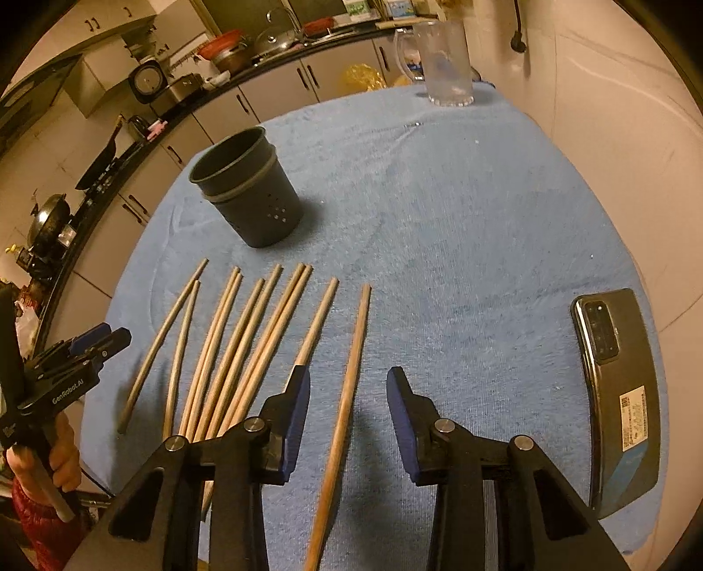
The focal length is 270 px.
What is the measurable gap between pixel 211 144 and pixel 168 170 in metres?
0.438

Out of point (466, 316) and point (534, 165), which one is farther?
point (534, 165)

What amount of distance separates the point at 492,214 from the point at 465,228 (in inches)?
1.26

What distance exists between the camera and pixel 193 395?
0.196m

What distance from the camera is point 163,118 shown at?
3.463 ft

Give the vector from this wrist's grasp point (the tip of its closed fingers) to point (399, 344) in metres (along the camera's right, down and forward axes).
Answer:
(0.034, -0.010, 0.047)

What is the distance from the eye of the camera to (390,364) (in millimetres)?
172

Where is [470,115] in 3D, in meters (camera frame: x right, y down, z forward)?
(0.177, -0.270, 0.288)

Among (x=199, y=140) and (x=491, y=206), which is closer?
(x=491, y=206)

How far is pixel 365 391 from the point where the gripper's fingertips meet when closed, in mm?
44

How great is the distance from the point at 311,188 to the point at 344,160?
57mm

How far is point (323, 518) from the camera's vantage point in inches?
4.87

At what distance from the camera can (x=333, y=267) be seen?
22.3 cm

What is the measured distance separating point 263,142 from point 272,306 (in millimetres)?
141

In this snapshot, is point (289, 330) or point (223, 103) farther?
point (223, 103)

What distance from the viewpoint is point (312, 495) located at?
14.1 centimetres

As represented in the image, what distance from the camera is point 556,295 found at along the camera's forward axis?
154 mm

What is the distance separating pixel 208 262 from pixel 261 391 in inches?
6.94

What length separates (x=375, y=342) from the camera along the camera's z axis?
182 millimetres

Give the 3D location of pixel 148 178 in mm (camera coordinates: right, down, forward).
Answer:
(-914, -579, 896)

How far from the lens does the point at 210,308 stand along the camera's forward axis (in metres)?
0.245

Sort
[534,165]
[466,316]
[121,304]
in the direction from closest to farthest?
1. [466,316]
2. [534,165]
3. [121,304]

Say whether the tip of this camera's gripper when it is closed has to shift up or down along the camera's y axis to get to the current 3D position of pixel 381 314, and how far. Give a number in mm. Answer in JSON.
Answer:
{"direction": "up", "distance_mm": 29}

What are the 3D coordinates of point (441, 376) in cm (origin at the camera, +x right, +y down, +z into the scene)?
(5.9, 4.5, 15.8)

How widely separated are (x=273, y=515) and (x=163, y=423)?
0.466 ft

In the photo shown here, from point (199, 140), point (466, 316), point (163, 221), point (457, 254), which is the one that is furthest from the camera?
point (199, 140)

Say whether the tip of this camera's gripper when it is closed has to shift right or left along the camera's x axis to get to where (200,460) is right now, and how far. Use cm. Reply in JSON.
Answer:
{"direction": "left", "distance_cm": 4.6}
